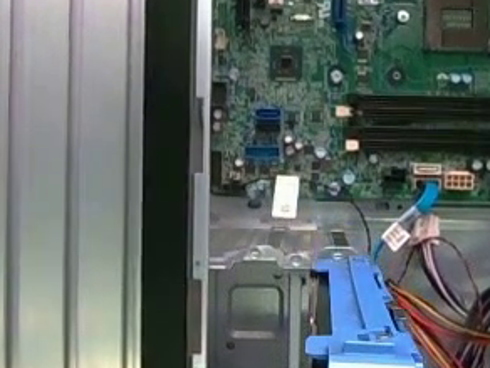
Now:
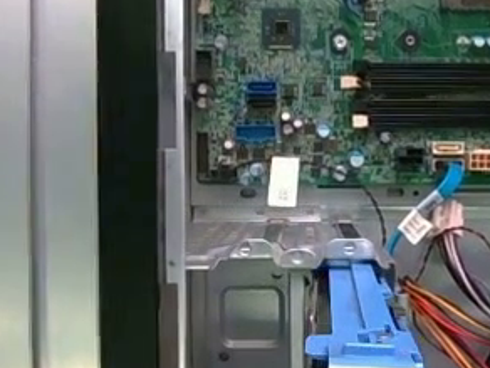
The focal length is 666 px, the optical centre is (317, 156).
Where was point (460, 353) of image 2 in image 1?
[433, 345]
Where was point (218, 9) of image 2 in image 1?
[232, 45]
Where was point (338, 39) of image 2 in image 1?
[334, 73]
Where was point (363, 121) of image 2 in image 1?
[354, 145]
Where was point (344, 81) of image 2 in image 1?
[339, 110]
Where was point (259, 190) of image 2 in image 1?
[264, 202]
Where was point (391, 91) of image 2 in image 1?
[380, 119]
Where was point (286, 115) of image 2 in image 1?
[288, 138]
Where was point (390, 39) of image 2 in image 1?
[379, 74]
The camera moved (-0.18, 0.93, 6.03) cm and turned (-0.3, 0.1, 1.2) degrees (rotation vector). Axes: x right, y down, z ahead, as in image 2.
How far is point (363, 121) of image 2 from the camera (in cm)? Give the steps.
Same point in image 1: (354, 145)
Lens distortion: small
Without the rotation = (354, 145) rotated by (0.3, -0.1, -1.2) degrees = (353, 141)
Shift in y = 141 − 121 = 20 px
Pixels from centre = 141 − 156 = -15 px
Depth = (focal length × move down − pixels from centre × move ahead) / shift = (666 × 0.93 − (-15) × 6.03) / 20 = (619.38 − (-90.45)) / 20 = 709.83 / 20 = 35.5 cm
